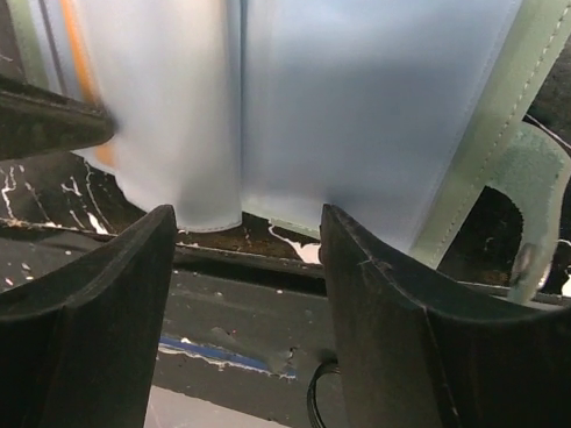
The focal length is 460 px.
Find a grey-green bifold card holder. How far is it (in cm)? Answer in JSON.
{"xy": [288, 58], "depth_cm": 12.1}
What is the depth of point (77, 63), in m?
0.147
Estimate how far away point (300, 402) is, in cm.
24.2
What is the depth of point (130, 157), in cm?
16.5
